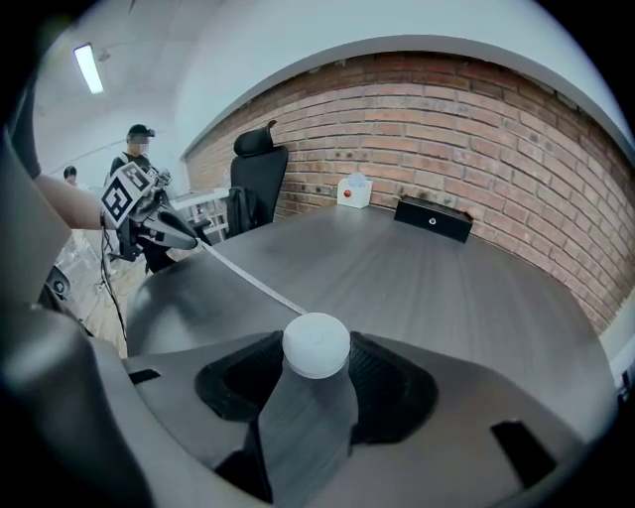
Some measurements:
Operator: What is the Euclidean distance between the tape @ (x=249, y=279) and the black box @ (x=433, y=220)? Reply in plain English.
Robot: 51cm or so.
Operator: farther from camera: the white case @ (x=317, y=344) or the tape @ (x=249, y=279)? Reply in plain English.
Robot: The tape, by depth.
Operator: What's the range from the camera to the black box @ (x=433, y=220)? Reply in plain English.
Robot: The depth is 39cm.
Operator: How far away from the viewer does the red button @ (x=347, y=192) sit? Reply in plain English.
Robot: 56cm from the camera.
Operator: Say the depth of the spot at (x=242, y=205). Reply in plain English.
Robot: Roughly 68cm from the viewpoint.
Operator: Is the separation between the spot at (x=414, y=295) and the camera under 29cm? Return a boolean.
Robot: true
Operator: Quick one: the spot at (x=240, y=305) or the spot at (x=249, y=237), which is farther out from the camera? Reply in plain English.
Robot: The spot at (x=249, y=237) is farther.
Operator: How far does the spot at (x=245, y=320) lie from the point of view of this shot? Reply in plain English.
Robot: Close to 16cm.
